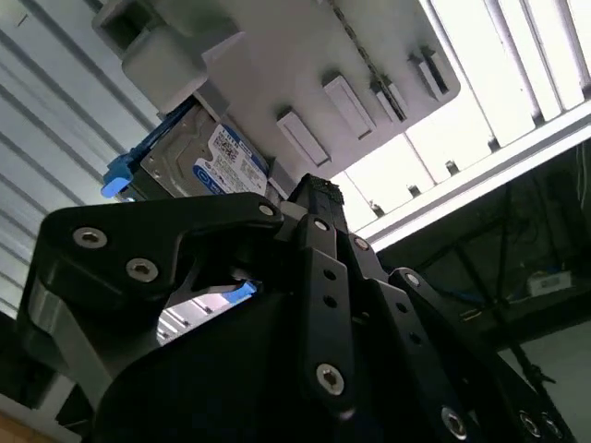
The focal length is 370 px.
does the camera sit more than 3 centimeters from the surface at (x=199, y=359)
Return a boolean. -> True
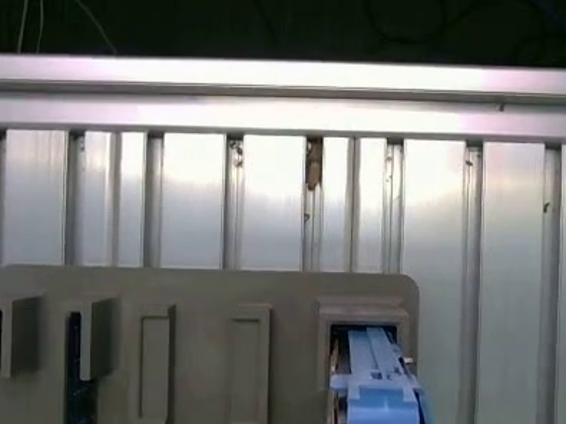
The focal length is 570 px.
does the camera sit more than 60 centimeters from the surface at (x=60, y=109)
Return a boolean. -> False
